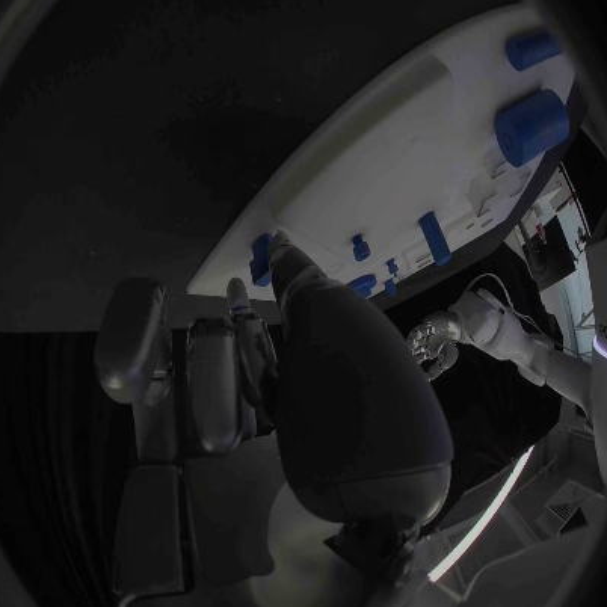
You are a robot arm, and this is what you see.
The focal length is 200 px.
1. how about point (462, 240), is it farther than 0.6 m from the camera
No
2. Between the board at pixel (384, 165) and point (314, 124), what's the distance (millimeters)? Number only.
42
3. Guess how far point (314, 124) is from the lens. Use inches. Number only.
3.6
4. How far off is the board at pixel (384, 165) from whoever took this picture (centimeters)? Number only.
10.1
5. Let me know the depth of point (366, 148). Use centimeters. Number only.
9.0
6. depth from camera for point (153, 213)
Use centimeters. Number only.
9.8
